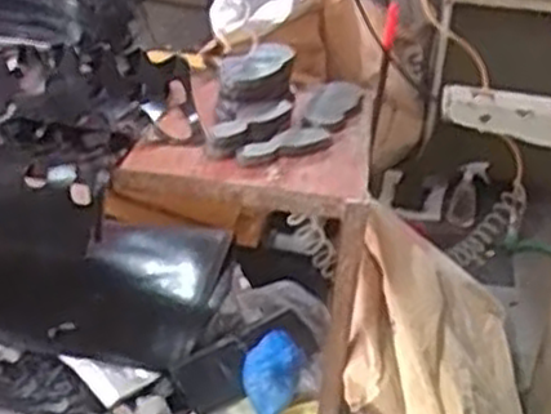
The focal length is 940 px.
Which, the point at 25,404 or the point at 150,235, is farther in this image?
the point at 150,235

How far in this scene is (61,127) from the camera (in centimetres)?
168.3

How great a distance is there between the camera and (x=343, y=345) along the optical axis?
66.88 inches

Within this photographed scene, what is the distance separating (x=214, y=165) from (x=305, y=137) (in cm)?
19.1

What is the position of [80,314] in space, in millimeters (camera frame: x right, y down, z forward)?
(-391, 216, 1931)

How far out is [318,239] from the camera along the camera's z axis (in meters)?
2.392

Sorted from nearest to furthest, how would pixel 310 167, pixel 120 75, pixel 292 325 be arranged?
pixel 310 167 < pixel 120 75 < pixel 292 325

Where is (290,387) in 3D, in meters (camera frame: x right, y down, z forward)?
(0.029, 0.347, 1.801)

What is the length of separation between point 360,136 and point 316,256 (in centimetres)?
71.2

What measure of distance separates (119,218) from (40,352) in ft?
1.311

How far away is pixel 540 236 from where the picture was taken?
2.859 meters

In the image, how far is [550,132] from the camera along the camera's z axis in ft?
4.713

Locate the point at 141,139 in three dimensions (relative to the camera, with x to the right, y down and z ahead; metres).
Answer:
(-0.237, -0.119, 1.714)

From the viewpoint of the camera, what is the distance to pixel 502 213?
2.767m

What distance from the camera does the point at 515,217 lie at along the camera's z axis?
2826mm

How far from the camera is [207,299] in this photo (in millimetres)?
1999

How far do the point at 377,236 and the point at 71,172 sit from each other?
0.616 metres

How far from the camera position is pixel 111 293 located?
1.956m

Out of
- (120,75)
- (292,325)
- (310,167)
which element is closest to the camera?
(310,167)

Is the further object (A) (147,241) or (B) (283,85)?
(A) (147,241)

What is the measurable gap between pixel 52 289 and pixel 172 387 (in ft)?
1.033

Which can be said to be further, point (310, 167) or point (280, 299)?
point (280, 299)

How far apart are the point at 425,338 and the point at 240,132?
19.64 inches
